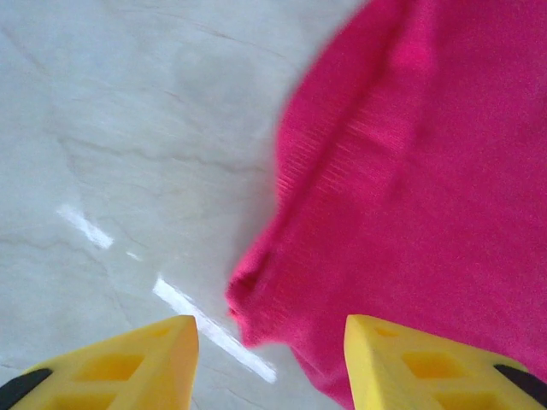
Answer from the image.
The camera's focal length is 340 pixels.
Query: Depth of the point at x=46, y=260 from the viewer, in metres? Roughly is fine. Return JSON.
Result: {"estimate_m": 0.14}
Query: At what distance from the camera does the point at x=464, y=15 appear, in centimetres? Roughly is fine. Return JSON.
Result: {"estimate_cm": 14}
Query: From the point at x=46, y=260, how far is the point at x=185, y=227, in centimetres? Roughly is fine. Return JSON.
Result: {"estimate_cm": 6}
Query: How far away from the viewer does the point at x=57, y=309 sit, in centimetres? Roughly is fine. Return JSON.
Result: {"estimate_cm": 15}
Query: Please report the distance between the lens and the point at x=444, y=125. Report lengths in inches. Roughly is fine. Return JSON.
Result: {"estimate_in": 6}
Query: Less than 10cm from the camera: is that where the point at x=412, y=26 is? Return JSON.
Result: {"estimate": false}
